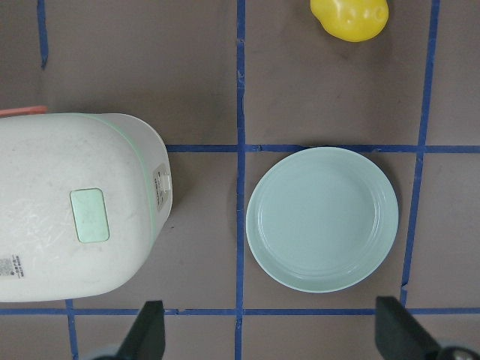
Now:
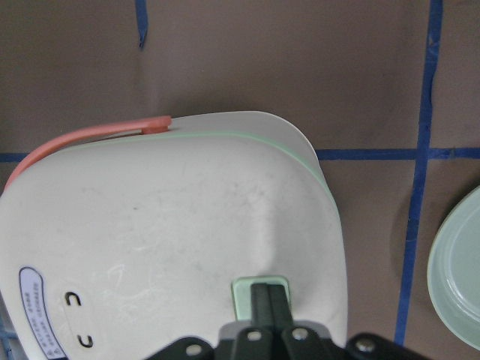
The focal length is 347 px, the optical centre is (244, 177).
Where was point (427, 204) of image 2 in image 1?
[248, 183]
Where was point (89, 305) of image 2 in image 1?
out of view
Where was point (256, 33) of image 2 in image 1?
[126, 63]
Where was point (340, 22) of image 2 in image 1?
[182, 59]
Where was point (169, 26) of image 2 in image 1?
[64, 55]
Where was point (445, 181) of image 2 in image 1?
[257, 167]
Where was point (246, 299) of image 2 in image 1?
[78, 203]
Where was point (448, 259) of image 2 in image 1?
[261, 220]
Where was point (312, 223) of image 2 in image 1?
[115, 159]
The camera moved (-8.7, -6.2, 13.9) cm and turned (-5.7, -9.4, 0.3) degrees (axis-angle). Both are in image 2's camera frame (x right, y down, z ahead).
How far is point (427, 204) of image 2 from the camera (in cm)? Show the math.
Match in image 1: (248, 183)
Lens distortion: small
With the camera's turn undone = (248, 183) rotated by (5.7, 9.4, -0.3) degrees = (306, 148)
Parallax in x = 306 − 427 = -121 px
Pixels from centre = 306 − 244 = 62 px
Depth = (focal length × move right − pixels from centre × move ahead) ÷ parallax = (347 × (-8.7) − 62 × 13.9) ÷ (-121) = (-3018.9 − 861.8) ÷ (-121) = -3880.7 ÷ (-121) = 32.1 cm
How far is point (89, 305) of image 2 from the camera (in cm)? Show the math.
Match in image 1: out of view, so can't triangulate
Estimated depth ≈ 17.0 cm
